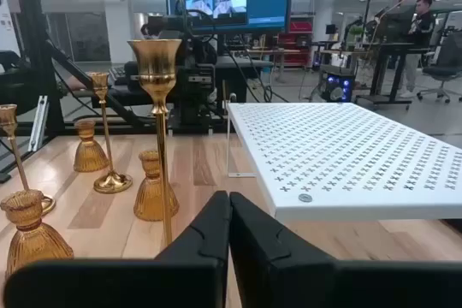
> Does moving the gripper forward 20 cm result in the fingertips passing the white perforated stand at (x=347, y=167)? Yes or no?
yes
> With this view, which vertical direction should the gripper go to line up with the short amber-gold cone-shaped holder at (x=37, y=244)?
down
> I need the white perforated stand at (x=347, y=167) at the short amber-gold cone-shaped holder at (x=37, y=244). Do I move it left or right in the picture?
left
> To place the short amber-gold cone-shaped holder at (x=37, y=244) at the white perforated stand at (x=347, y=167), would a person move it down or up in the picture?
up
